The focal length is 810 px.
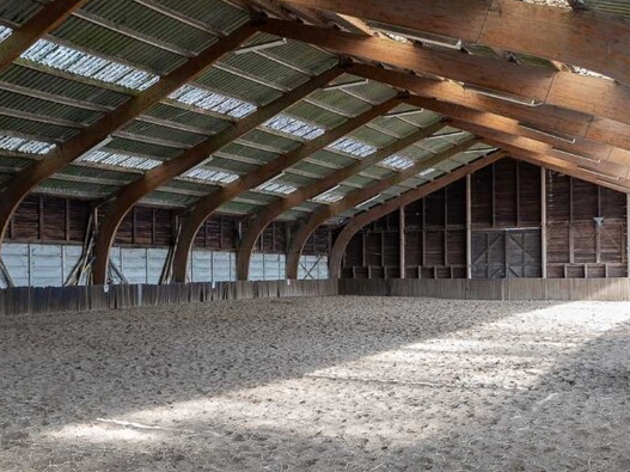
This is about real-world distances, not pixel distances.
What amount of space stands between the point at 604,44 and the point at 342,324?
13.1 m

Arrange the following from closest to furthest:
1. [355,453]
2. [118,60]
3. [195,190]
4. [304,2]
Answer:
[355,453] → [304,2] → [118,60] → [195,190]

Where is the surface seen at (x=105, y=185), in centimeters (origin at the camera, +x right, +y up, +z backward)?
(-791, 187, -3004)

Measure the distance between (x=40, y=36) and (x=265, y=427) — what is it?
42.9 ft

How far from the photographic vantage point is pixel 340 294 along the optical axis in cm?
4517

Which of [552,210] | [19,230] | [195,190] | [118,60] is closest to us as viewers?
[118,60]

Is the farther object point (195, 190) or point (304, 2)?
point (195, 190)

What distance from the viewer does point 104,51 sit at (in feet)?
70.5

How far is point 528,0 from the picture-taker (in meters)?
14.5

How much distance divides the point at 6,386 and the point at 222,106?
1641cm

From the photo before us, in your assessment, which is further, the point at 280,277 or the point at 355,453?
the point at 280,277

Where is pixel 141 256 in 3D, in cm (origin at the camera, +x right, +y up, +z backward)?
(-735, -88, -3362)

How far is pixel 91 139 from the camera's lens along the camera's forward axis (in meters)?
24.7

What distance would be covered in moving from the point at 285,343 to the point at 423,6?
8319mm

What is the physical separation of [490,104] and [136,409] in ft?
53.6

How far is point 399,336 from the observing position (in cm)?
2068

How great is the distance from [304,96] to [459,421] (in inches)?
729

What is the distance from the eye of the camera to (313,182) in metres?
38.2

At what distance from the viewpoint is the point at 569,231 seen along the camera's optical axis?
42.2 m

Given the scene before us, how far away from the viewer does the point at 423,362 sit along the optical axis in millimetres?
15668

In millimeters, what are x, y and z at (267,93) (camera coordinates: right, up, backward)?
(-1649, 4735, -27213)

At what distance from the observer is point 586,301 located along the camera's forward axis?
125ft

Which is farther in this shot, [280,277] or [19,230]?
[280,277]
